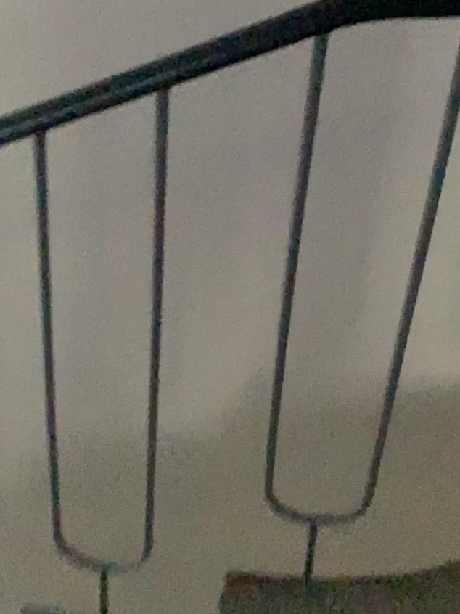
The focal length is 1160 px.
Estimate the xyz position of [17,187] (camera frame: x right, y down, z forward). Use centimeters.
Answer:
(-33, -19, 181)

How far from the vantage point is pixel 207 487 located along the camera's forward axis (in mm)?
2298

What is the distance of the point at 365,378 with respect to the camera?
6.79 ft

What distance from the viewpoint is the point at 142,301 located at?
196 centimetres

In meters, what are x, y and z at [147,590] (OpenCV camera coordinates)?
(-0.17, 0.59, 2.51)

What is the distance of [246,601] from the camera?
1.66m

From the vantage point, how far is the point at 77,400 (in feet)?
6.98

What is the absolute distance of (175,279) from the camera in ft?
6.35

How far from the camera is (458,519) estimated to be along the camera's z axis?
2325 mm

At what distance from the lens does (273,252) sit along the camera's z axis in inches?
74.4

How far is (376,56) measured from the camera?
5.46 ft
